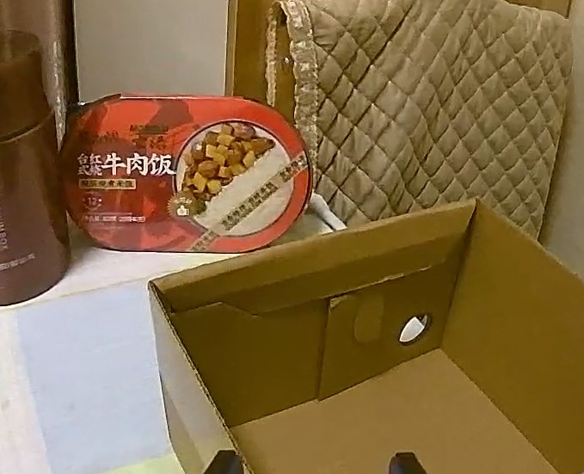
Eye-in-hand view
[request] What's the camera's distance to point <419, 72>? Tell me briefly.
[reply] 26.0 in, roughly.
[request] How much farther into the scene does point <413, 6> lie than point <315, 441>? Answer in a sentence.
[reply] It's 9.6 in farther away.
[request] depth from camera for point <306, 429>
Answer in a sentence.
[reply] I'd estimate 15.6 in.
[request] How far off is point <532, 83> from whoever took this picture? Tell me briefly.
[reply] Looks like 29.2 in.
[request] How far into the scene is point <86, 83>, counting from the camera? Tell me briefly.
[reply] Somewhere near 49.1 in.
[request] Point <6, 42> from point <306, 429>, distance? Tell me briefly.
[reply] Roughly 13.8 in in a straight line.
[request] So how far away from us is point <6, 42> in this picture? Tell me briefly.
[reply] Maybe 17.0 in.
